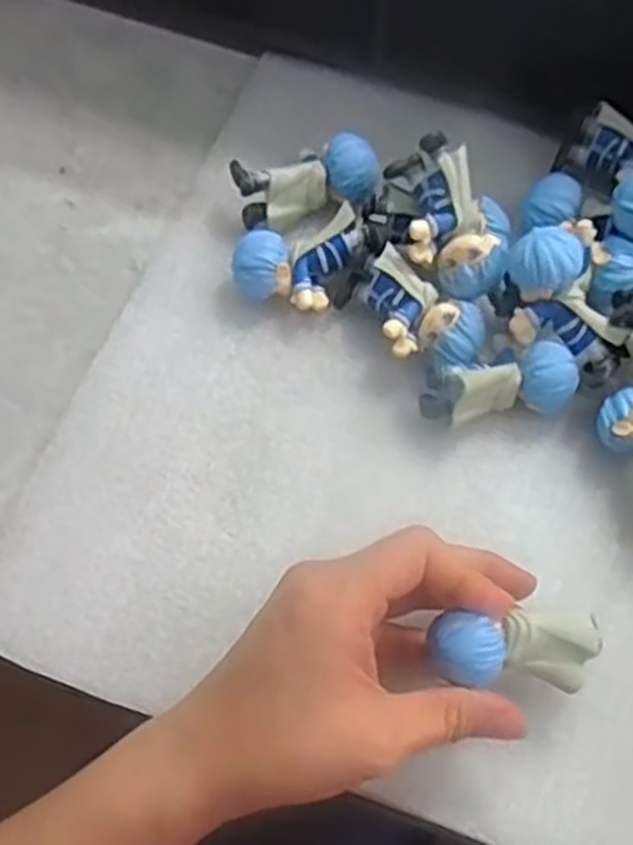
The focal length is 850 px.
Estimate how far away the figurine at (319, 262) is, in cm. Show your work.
Edges: (231, 262), (383, 245)
True size ≈ 6.5 cm
Size in the image = √((383 - 231)² + (262 - 245)²) = 153 px
Distance from the camera = focal length · true size / size in the image = 850 · 6.5 / 153 = 36.1 cm
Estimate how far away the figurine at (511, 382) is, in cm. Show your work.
Edges: (421, 414), (577, 364)
True size ≈ 6.6 cm
Size in the image = √((577 - 421)² + (414 - 364)²) = 164 px
Distance from the camera = focal length · true size / size in the image = 850 · 6.6 / 164 = 34.2 cm
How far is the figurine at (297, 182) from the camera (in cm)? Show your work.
Edges: (238, 193), (378, 159)
True size ≈ 6.3 cm
Size in the image = √((378 - 238)² + (193 - 159)²) = 144 px
Distance from the camera = focal length · true size / size in the image = 850 · 6.3 / 144 = 37.2 cm
